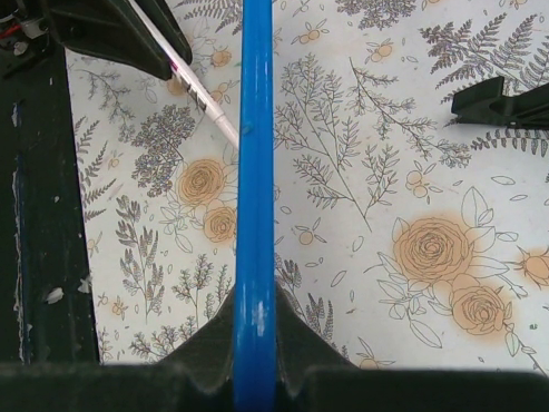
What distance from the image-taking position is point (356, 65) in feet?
1.065

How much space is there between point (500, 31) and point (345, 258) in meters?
0.182

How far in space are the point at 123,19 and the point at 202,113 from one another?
0.121 metres

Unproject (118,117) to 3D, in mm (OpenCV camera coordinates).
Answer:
(-139, -79, 392)

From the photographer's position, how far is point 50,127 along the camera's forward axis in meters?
0.421

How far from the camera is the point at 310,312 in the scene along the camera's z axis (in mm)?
261

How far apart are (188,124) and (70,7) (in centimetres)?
12.1

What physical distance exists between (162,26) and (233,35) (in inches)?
5.31

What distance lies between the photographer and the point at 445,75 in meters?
0.297

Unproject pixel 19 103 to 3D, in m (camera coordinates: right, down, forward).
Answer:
(-0.268, -0.108, 0.456)

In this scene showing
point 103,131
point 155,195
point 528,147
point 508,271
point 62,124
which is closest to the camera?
point 508,271

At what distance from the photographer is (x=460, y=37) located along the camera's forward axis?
1.001 feet

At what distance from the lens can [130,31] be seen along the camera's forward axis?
248mm

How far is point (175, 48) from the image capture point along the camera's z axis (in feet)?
0.852

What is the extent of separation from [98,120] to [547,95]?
1.135ft

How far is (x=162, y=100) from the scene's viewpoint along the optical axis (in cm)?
38.0

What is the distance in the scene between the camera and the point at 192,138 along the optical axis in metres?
0.351

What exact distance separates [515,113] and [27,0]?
11.47 inches

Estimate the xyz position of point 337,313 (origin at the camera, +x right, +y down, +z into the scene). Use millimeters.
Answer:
(37, 64, 256)

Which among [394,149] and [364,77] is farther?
[364,77]

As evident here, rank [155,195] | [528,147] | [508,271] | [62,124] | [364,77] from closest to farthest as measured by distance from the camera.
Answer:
[508,271] < [528,147] < [364,77] < [155,195] < [62,124]

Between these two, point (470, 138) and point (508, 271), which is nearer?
point (508, 271)

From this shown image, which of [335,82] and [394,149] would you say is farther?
[335,82]
